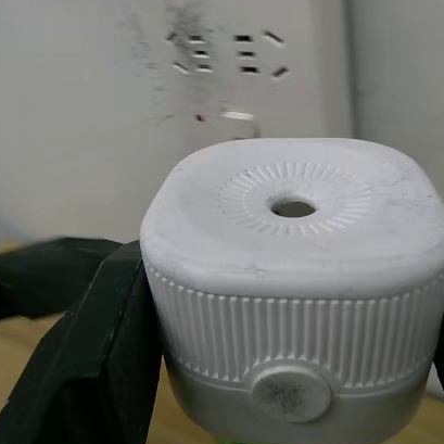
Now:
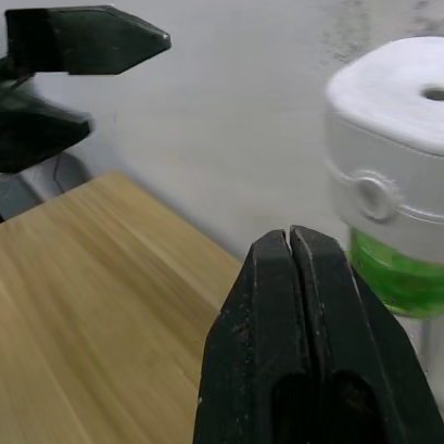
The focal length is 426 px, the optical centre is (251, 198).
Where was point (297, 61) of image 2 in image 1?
[125, 79]
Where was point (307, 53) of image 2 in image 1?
[130, 69]
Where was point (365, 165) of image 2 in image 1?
moved
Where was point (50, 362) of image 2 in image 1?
out of view
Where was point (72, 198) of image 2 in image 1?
out of view
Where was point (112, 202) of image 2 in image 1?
hidden
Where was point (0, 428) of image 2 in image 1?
out of view
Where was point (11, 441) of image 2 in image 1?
out of view
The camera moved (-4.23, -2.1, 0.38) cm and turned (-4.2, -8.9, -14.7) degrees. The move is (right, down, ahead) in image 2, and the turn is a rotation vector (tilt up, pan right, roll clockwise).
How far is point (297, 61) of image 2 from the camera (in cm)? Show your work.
Match in image 1: (125, 79)
Lens distortion: small
Without the rotation = (125, 79) rotated by (4.2, 8.9, 14.7) degrees = (229, 29)
Parallax in x = 229 - 297 = -68 px
Pixels from centre = 229 - 251 = -22 px
Depth = (focal length * move right - pixels from centre * move ahead) / parallax = (426 * (-4.23) - (-22) * 0.38) / (-68) = (-1801.98 - (-8.36)) / (-68) = -1793.62 / (-68) = 26.4 cm
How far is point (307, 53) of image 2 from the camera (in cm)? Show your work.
Match in image 1: (130, 69)
Lens distortion: small
Without the rotation = (130, 69) rotated by (4.2, 8.9, 14.7) degrees = (236, 20)
Parallax in x = 236 - 307 = -71 px
Pixels from centre = 236 - 251 = -15 px
Depth = (focal length * move right - pixels from centre * move ahead) / parallax = (426 * (-4.23) - (-15) * 0.38) / (-71) = (-1801.98 - (-5.7)) / (-71) = -1796.28 / (-71) = 25.3 cm
